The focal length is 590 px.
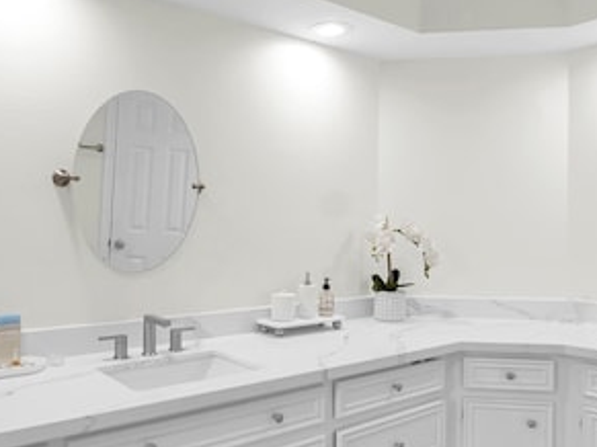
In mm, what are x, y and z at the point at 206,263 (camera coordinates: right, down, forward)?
(-384, 169, 2386)

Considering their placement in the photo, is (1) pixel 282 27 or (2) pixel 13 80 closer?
(2) pixel 13 80

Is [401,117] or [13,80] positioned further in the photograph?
[401,117]

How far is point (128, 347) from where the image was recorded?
203 centimetres

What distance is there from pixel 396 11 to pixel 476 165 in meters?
0.87

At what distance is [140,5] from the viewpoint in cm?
226

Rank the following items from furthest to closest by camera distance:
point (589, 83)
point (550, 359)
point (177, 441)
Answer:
point (589, 83)
point (550, 359)
point (177, 441)

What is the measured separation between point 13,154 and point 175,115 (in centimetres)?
64

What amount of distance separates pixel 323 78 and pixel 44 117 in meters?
1.38

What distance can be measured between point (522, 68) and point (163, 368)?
7.55 ft

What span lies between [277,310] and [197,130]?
805 mm

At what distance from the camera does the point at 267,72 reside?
2.67 m

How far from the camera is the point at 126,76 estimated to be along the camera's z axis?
2.20 m

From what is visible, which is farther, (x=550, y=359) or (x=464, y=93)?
(x=464, y=93)

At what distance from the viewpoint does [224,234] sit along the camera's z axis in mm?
2463

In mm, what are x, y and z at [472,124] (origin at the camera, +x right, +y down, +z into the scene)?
(860, -479, 3143)

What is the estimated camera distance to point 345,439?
1.93 meters

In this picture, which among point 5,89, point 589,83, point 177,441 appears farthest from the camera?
point 589,83

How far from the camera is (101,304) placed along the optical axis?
2.05 metres

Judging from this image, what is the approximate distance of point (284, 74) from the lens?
2735mm

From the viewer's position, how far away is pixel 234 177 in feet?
8.26

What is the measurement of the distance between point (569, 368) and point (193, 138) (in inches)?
68.7

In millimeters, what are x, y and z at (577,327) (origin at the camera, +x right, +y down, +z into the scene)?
(1270, 490, 2792)
